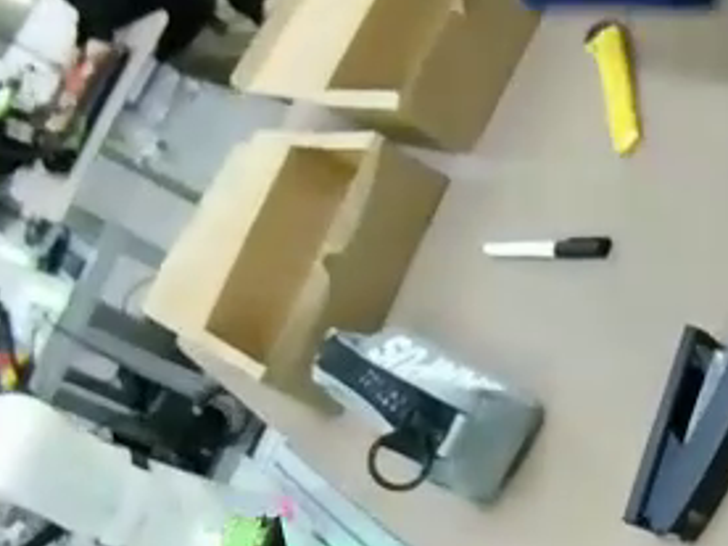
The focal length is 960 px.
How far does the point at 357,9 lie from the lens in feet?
3.339

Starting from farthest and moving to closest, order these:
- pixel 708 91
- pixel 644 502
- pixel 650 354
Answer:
pixel 708 91
pixel 650 354
pixel 644 502

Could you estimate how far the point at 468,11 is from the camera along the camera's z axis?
844mm

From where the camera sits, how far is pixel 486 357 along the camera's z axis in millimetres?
717

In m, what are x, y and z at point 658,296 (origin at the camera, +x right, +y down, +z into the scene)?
(0.188, 0.015, 0.599)

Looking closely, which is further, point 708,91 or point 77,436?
point 77,436

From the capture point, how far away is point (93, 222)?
8.682 feet

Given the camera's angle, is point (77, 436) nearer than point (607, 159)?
No

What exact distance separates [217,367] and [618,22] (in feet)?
1.920

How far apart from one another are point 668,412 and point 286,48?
743 millimetres

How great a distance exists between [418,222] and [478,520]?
0.310 metres

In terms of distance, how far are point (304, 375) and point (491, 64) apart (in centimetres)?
32.7

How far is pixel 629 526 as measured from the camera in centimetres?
50.8

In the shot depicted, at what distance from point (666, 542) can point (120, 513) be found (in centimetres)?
68.6

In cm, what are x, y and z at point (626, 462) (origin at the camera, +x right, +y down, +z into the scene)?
(15.8, 11.6, 56.1)

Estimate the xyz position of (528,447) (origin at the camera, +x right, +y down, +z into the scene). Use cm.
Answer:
(11.0, 11.8, 63.7)

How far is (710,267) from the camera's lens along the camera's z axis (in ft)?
1.876

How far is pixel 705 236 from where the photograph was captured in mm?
587

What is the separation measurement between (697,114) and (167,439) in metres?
2.515

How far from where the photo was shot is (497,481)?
631 millimetres

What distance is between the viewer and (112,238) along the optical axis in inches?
98.24

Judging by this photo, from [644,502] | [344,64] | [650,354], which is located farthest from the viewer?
[344,64]
